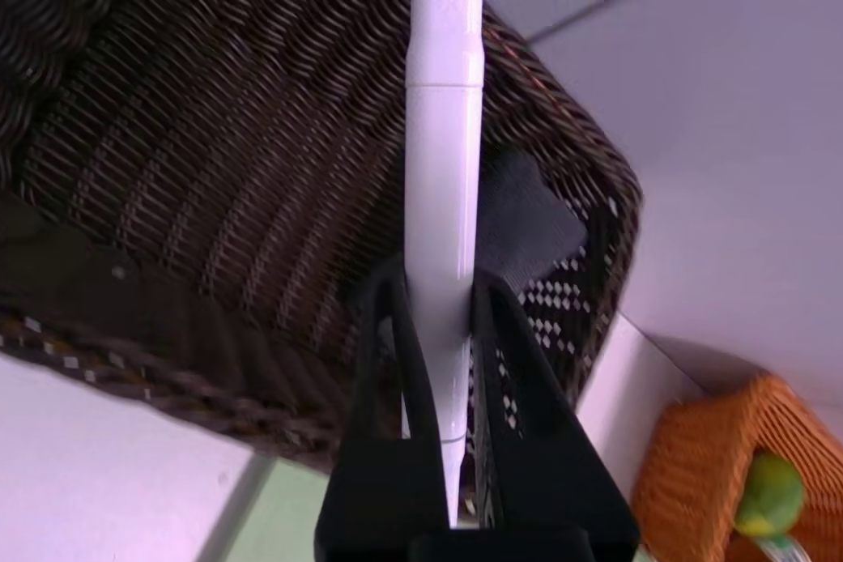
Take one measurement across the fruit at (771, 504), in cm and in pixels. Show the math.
Actual span ≈ 7.5 cm
Edge pixels: (761, 539), (784, 459)
Span in pixels = √((784 - 761)² + (539 - 459)²) = 83 px
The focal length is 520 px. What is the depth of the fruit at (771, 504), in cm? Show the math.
Depth = focal length · actual span / span in pixels = 520 · 7.5 / 83 = 47.0 cm
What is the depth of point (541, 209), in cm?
26.5
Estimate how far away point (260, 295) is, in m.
0.272
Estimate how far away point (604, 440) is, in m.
0.443
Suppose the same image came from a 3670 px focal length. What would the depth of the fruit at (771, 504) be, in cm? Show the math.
Depth = focal length · actual span / span in pixels = 3670 · 7.5 / 83 = 331.6 cm
